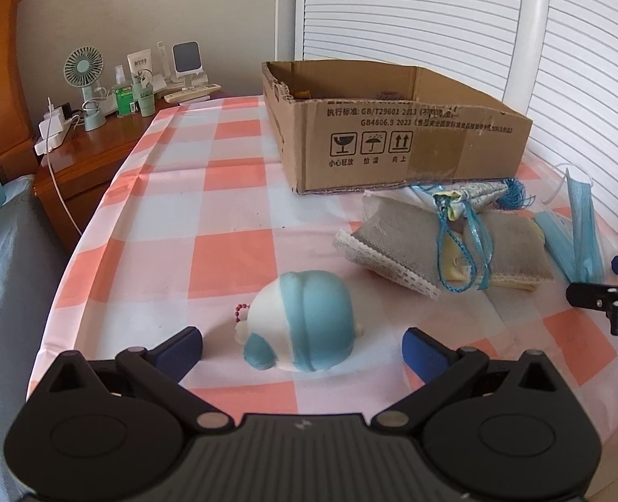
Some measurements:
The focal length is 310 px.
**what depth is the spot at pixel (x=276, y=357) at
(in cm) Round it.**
The spot at pixel (x=276, y=357) sits about 12 cm away.

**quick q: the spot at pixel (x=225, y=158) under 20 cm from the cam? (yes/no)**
No

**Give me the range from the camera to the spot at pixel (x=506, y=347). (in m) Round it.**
0.14 m.

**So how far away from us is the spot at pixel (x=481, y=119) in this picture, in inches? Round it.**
The depth is 9 in.

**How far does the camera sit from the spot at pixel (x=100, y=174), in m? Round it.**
I'd estimate 0.46 m.

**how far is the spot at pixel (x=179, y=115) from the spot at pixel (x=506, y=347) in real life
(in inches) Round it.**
Around 19 in.

